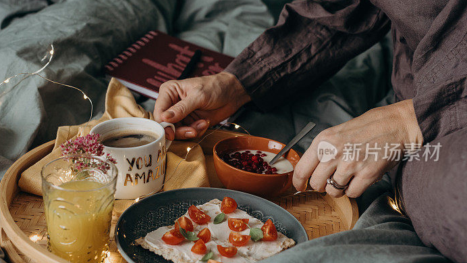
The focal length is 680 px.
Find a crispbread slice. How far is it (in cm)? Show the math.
Location: (215, 241)
Edge pixels: (135, 242), (293, 245)
Span in pixels = sqrt((293 - 135)^2 + (245 - 242)^2) = 158 px
Actual span ≈ 16.0 cm
Depth = focal length * actual span / span in pixels = 680 * 16.0 / 158 = 68.9 cm
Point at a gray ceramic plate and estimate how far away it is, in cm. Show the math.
Location: (177, 208)
Edge pixels: (116, 241), (286, 211)
Span in pixels = sqrt((286 - 116)^2 + (241 - 211)^2) = 173 px
Actual span ≈ 19.0 cm
Depth = focal length * actual span / span in pixels = 680 * 19.0 / 173 = 74.7 cm
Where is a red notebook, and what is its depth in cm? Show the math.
Location: (160, 62)
Edge pixels: (105, 67), (231, 57)
Span in pixels = sqrt((231 - 105)^2 + (67 - 57)^2) = 126 px
Actual span ≈ 20.6 cm
Depth = focal length * actual span / span in pixels = 680 * 20.6 / 126 = 111.2 cm
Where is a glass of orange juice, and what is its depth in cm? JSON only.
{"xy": [79, 207], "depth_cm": 64.5}
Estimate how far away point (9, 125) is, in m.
0.927
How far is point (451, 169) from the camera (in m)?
0.643
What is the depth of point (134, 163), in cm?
76.1
